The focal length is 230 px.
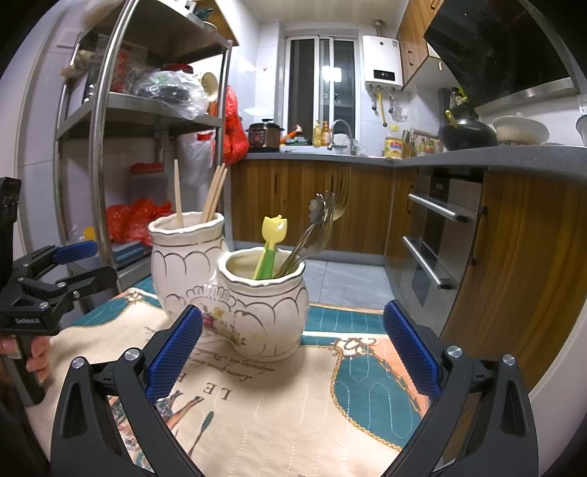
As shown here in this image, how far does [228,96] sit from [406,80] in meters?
1.455

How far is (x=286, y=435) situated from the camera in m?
0.128

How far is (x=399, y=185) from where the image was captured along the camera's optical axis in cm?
128.4

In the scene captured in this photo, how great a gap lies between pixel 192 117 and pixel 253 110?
59.77 inches

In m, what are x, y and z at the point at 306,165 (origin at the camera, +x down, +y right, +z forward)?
(-0.534, 0.090, 1.515)

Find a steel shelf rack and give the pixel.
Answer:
(99, 147)

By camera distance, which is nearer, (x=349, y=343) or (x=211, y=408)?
(x=211, y=408)

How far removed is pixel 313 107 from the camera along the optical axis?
6.443ft

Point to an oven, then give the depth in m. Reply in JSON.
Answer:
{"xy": [437, 239], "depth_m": 0.698}

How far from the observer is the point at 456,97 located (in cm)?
101.5

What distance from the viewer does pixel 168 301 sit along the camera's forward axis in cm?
19.5

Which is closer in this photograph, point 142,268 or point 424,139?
point 142,268

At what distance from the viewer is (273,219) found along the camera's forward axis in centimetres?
22.1

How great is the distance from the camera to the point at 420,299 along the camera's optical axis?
79.3cm

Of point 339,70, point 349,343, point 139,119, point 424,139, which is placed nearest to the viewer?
point 349,343

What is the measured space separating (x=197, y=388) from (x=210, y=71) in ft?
4.853

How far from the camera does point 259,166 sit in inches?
62.23

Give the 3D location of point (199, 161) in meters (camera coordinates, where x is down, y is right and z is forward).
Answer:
(-0.382, -0.452, 0.962)

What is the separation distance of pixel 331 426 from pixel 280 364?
8.8 centimetres
